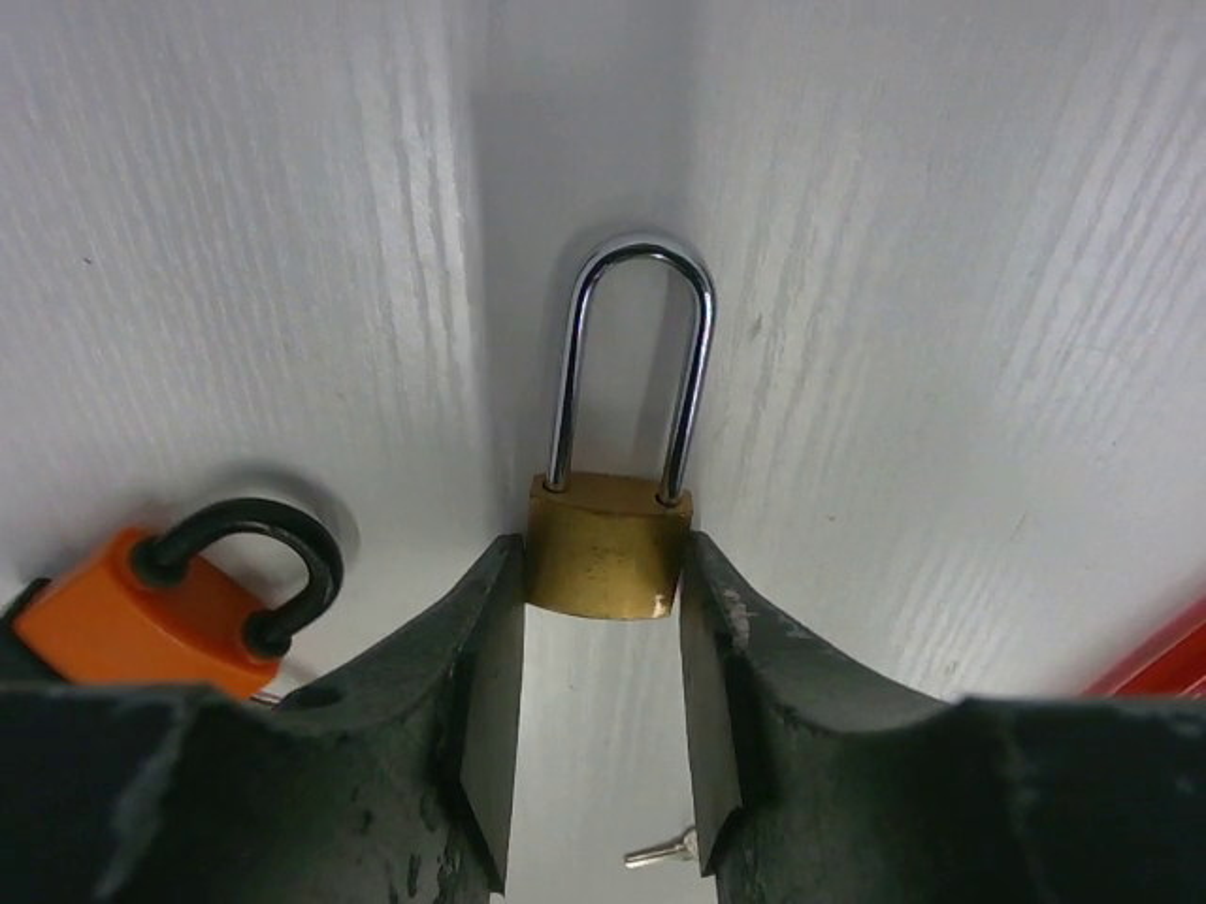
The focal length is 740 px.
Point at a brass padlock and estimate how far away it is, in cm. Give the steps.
Position in the image: (605, 532)
Endpoints: (557, 419), (690, 433)
Size in pixels = sqrt((690 - 557)^2 + (433 - 419)^2) = 134 px
True size ≈ 2.4 cm
Depth = focal length * true size / size in pixels = 740 * 2.4 / 134 = 13.3 cm
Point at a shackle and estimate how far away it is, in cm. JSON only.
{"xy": [637, 245], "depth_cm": 11.2}
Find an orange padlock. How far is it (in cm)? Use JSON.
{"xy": [147, 613], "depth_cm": 13.6}
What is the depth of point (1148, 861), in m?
0.030
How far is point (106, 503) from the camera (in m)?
0.144
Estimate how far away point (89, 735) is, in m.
0.033
